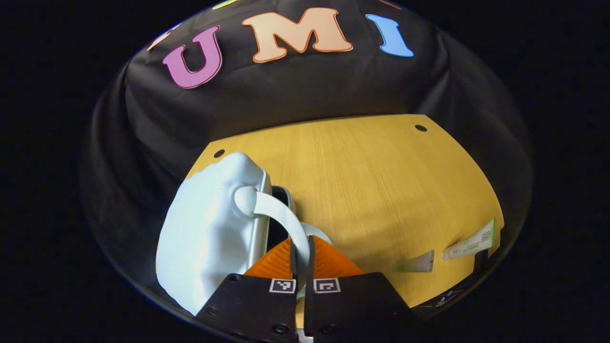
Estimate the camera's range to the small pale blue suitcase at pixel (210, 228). 12.1 cm.
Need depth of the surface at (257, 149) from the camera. 53.3 cm.
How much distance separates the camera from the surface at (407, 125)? 49.7 cm.
